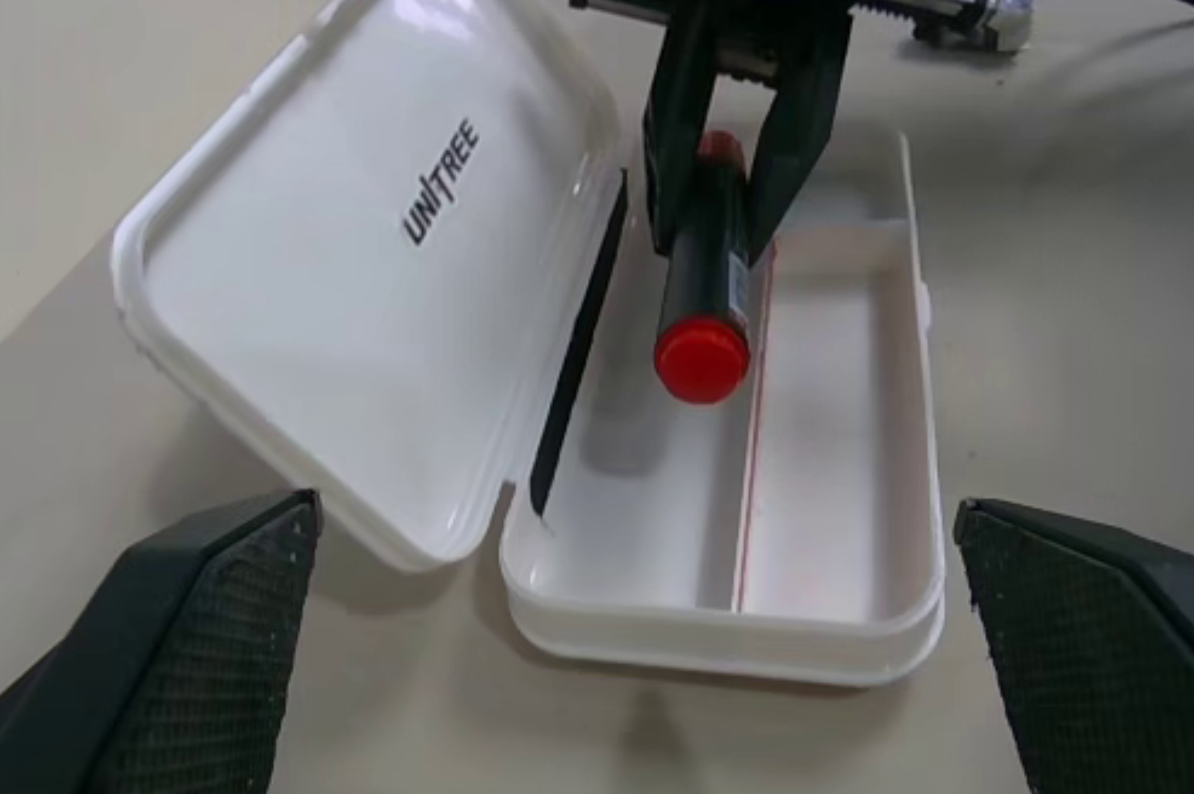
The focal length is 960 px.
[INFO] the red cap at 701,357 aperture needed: 2.0 centimeters
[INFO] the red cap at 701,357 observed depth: 20.4 centimeters
